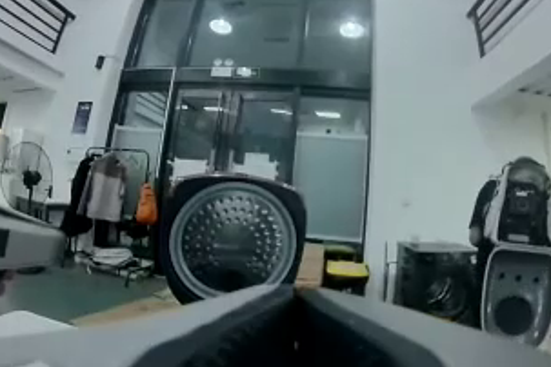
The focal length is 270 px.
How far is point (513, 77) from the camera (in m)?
2.060
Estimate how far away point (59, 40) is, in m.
3.275
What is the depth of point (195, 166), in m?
3.241
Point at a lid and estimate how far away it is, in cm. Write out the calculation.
Position in the image: (233, 238)
Opposite edges: (159, 238), (304, 238)
Apparent size = 304 - 159 = 145 px
True size ≈ 26.2 cm
Distance from the camera = focal length · true size / apparent size = 270 · 26.2 / 145 = 48.8 cm
